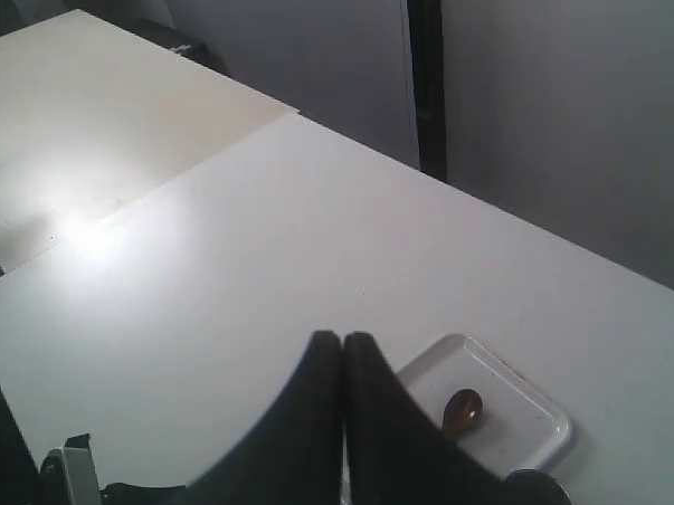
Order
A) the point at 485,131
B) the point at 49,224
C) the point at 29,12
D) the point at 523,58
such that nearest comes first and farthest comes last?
1. the point at 49,224
2. the point at 523,58
3. the point at 485,131
4. the point at 29,12

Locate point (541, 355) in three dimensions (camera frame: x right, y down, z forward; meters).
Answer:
(0.263, 0.132, 0.721)

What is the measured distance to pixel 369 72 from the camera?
1490 millimetres

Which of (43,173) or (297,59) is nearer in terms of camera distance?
(43,173)

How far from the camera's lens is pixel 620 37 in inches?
39.83

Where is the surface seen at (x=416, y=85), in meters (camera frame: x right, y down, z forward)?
(0.201, -0.423, 1.378)

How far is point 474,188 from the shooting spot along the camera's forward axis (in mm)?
1561

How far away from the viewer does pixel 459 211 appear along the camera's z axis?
3.058 feet

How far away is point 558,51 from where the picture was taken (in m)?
1.120

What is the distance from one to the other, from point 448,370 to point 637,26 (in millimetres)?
729

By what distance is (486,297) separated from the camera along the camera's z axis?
2.614ft

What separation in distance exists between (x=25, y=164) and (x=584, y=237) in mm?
1329

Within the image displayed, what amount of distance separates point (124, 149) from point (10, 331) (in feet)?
1.639

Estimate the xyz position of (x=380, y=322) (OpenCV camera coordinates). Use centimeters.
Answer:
(6.2, 10.0, 79.3)

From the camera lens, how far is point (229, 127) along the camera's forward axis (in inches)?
48.61

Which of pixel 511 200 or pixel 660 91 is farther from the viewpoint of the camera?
pixel 511 200

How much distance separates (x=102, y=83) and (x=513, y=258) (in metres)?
1.213

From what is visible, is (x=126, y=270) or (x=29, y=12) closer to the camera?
(x=126, y=270)

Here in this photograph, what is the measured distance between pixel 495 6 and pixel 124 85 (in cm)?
96.1

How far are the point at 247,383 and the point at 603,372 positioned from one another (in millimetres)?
453

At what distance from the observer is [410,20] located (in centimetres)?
125.9

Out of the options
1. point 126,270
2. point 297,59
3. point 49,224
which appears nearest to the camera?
point 126,270

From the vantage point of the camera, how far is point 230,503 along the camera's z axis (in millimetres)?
63
